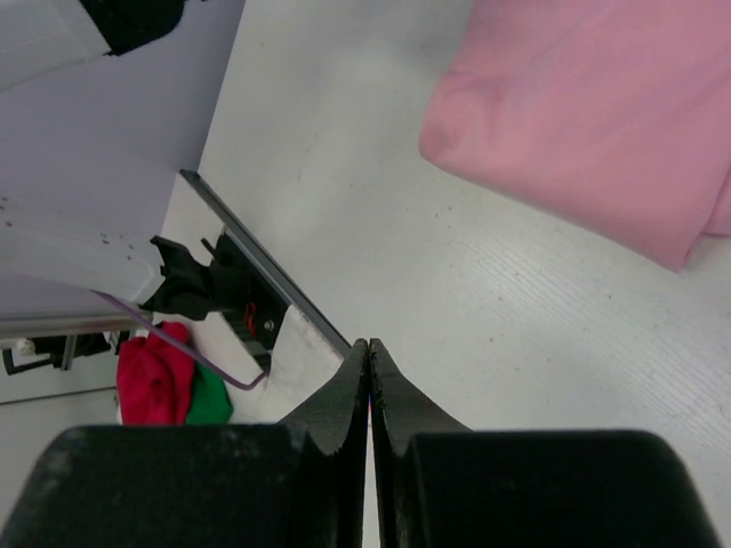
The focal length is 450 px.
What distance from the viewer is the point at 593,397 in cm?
32.4

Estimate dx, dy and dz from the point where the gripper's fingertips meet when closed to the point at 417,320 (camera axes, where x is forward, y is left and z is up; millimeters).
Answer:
(285, -43, -20)

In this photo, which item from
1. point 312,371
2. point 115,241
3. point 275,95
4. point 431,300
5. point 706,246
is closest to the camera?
point 706,246

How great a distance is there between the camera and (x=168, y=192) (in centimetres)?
79.4

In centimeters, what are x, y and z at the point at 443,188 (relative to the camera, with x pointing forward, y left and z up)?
(41.4, -6.4, 8.5)

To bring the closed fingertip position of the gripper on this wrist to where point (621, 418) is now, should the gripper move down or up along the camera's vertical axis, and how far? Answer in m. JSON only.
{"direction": "down", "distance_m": 0.078}

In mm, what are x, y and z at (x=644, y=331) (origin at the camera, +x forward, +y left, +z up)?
(300, -182, -34)

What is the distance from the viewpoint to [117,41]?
0.308m

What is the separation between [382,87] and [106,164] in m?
0.494

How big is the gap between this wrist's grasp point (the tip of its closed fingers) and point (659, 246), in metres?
0.225

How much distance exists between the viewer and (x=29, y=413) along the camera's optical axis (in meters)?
2.514

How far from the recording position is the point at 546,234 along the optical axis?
0.347 m

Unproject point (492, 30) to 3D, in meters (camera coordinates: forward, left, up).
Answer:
(0.369, -0.098, 0.208)

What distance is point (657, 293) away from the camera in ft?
0.970

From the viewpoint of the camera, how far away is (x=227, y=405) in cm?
66.9

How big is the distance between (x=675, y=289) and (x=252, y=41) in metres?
0.617

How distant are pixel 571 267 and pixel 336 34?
38.0cm

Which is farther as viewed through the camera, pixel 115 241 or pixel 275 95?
pixel 275 95

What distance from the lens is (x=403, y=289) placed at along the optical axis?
446 millimetres

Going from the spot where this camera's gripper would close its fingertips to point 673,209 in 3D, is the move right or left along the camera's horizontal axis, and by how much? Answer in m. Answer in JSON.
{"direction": "right", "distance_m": 0.179}

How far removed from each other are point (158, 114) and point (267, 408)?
0.490 m

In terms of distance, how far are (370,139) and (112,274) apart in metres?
0.306

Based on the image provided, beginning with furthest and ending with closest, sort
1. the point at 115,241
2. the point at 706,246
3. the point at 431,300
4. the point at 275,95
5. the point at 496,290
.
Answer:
the point at 275,95 > the point at 115,241 > the point at 431,300 > the point at 496,290 > the point at 706,246

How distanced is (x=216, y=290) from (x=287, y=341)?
115mm

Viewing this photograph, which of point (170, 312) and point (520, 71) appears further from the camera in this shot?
point (170, 312)

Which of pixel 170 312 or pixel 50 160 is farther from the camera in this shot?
pixel 50 160

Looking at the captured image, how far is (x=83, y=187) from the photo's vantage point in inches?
27.63
